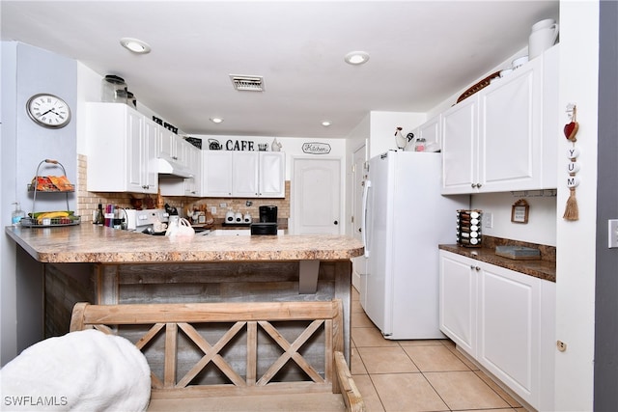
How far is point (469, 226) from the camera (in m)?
2.414
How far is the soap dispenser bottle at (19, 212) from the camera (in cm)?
194.2
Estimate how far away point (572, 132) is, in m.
1.296
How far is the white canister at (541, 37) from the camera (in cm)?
169.3
